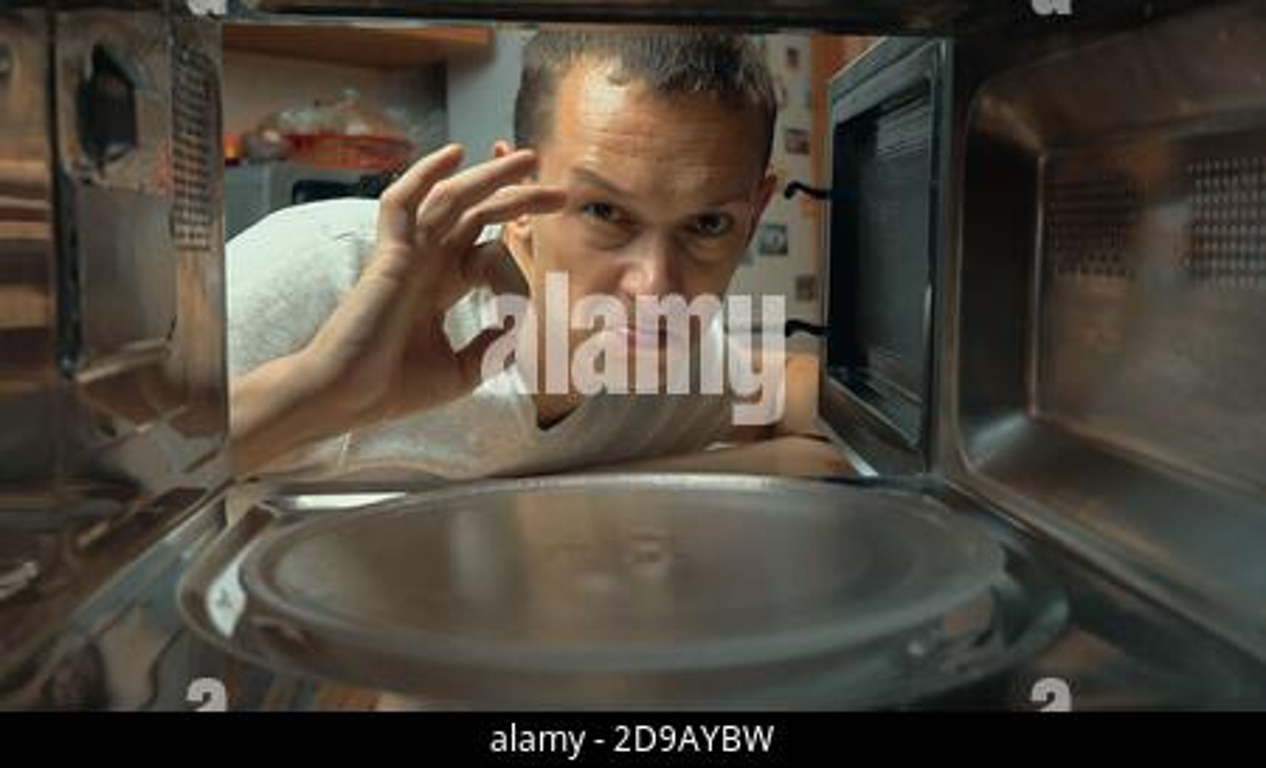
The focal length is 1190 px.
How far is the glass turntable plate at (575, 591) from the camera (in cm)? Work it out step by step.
Edges: (243, 591), (989, 591)
Physical size ~ 37.9 cm
Apparent size = 989 - 243 = 746 px
Depth = focal length * physical size / apparent size = 1190 * 37.9 / 746 = 60.5 cm
